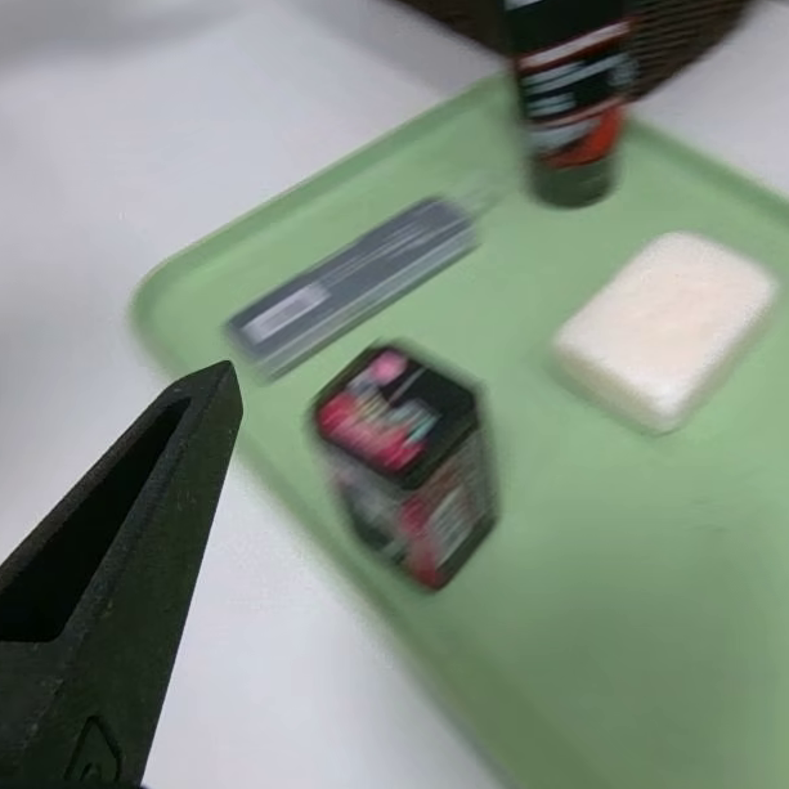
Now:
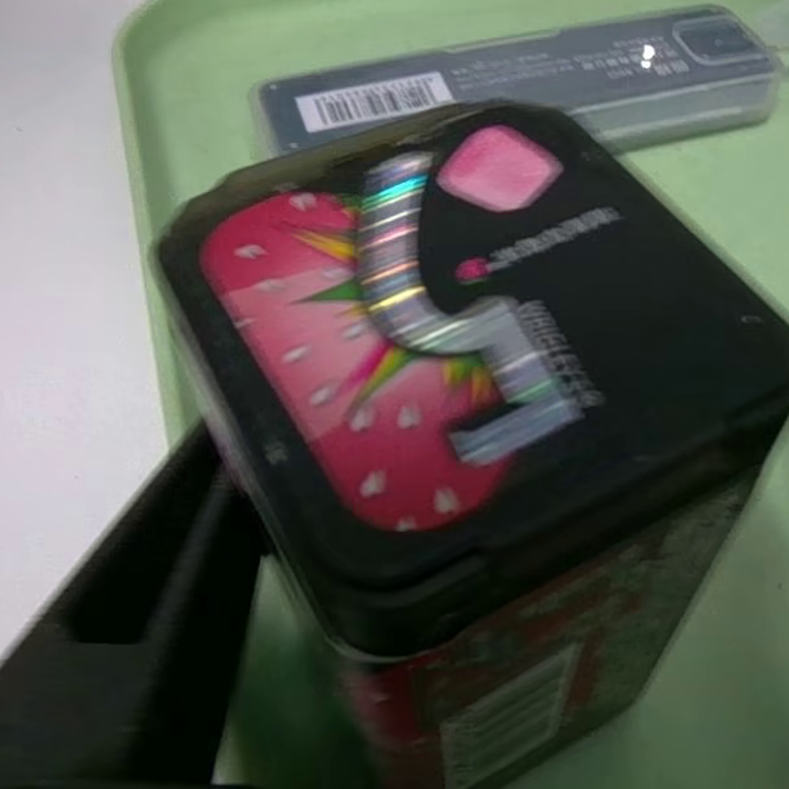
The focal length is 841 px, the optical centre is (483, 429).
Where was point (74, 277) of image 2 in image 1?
hidden
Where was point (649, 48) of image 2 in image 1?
[408, 232]
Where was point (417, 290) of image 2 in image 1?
[372, 406]
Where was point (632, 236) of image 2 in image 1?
[421, 371]
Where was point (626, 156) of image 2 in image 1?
[414, 290]
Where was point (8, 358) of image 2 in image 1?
hidden
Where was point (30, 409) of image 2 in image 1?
hidden
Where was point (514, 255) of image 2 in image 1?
[392, 388]
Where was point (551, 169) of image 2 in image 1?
[393, 359]
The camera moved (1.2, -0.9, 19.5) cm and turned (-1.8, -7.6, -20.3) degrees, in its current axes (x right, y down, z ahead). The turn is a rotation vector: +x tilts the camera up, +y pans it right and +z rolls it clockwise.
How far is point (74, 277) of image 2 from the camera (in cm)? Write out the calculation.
In image 1: hidden, so can't triangulate
Depth ~ 18.0 cm
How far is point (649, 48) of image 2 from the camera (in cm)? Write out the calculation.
In image 1: (408, 232)
Lens distortion: small
Corrected for the turn = (408, 232) rotated by (1.8, 7.6, 20.3) degrees = (596, 210)
Shift in y = 210 - 48 = 162 px
Pixels from centre = 210 - 429 = -219 px
Depth = (focal length * move down - pixels from centre * move ahead) / shift = (841 * (-0.9) - (-219) * 19.5) / 162 = (-756.9 - (-4270.5)) / 162 = 3513.6 / 162 = 21.7 cm
